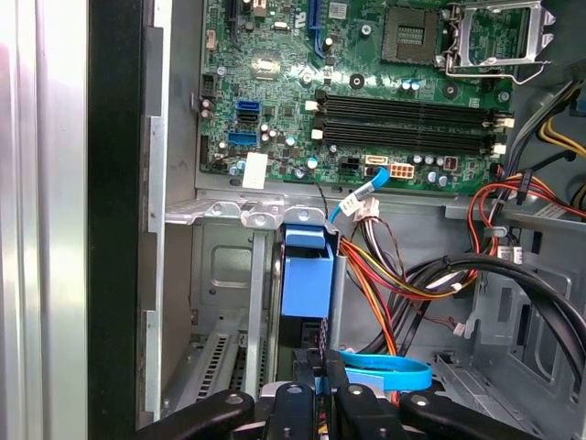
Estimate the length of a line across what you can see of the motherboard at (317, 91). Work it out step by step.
True size ~ 24.2 cm
Edge pixels: (199, 87), (510, 98)
Apparent size = sqrt((510 - 199)**2 + (98 - 87)**2) = 311 px
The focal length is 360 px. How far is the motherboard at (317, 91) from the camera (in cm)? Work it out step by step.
Depth = focal length * true size / apparent size = 360 * 24.2 / 311 = 28.0 cm
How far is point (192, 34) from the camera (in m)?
0.25
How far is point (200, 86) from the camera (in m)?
0.27
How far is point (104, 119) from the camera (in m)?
0.13
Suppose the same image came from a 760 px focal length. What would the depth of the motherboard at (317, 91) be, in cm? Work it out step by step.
Depth = focal length * true size / apparent size = 760 * 24.2 / 311 = 59.1 cm
